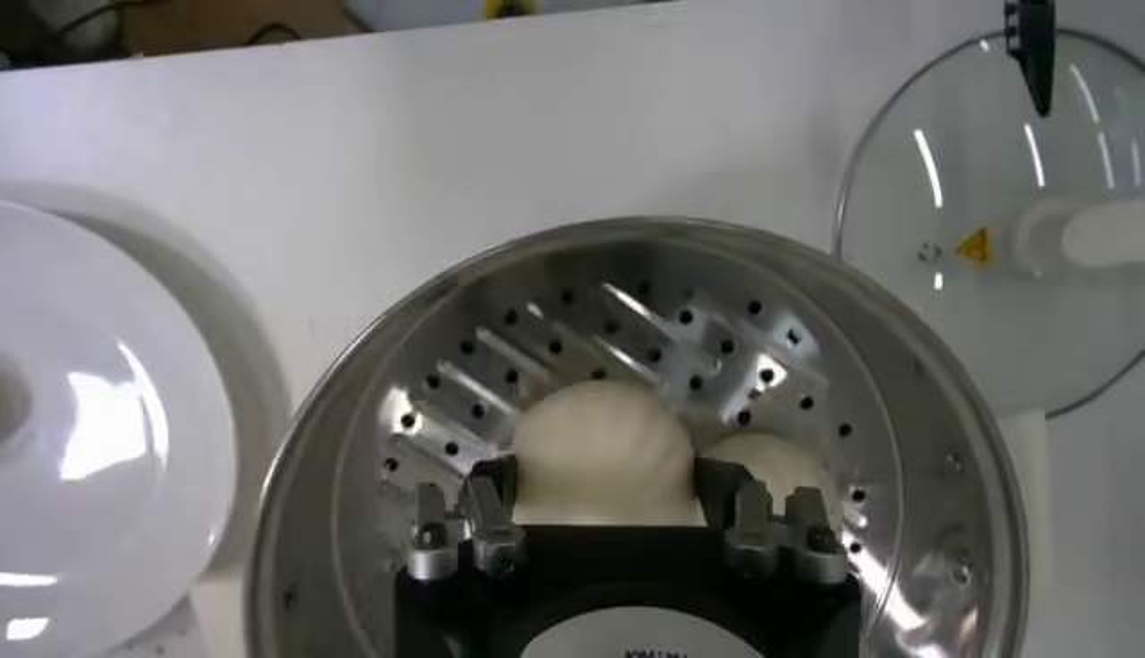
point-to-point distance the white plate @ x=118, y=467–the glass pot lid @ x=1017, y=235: 66.3 cm.
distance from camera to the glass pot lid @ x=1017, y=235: 43.6 cm.
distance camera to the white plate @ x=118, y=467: 40.4 cm.
